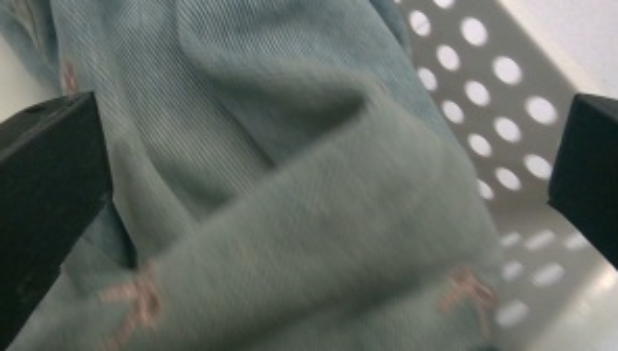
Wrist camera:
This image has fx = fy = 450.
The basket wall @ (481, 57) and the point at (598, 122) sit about 2.6 inches from each other.
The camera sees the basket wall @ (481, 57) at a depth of 5.4 inches.
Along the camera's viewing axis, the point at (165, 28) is 4.5 inches out.
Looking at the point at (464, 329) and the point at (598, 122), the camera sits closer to the point at (598, 122).
